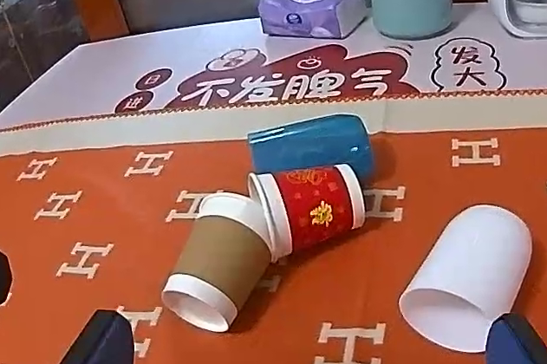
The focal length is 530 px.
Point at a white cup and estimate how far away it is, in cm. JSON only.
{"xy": [466, 283], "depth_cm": 30.7}
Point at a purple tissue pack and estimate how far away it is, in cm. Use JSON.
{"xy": [331, 17], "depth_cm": 74.3}
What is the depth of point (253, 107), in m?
0.640
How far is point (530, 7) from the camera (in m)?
0.642
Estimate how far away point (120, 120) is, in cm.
68.0
